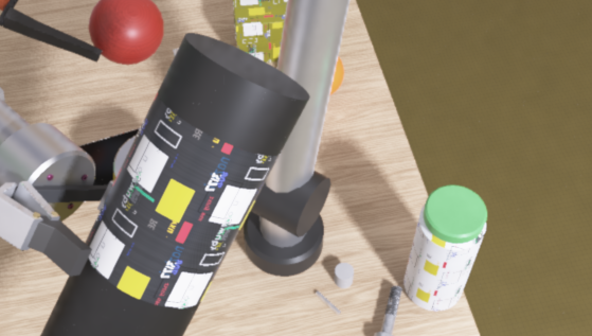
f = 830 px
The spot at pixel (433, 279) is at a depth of 80.7 centimetres.
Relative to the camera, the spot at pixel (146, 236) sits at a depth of 50.7 centimetres.
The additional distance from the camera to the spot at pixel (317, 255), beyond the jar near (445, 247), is 12.9 centimetres.
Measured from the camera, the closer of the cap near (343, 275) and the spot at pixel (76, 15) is the cap near (343, 275).
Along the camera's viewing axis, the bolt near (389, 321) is 84.0 centimetres out.
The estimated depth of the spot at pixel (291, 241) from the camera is 85.8 centimetres.
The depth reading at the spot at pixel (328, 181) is 81.8 centimetres.
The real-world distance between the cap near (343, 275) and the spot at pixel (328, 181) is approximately 10.9 centimetres.
